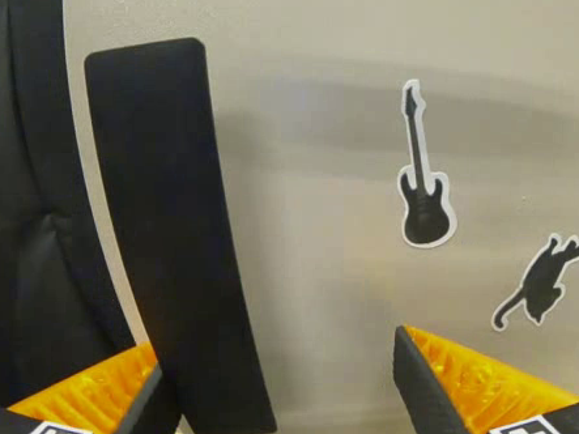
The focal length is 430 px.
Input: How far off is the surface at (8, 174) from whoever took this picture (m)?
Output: 0.940 meters.
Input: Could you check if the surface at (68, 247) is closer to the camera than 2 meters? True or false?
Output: True.
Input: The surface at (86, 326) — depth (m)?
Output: 1.050 meters.
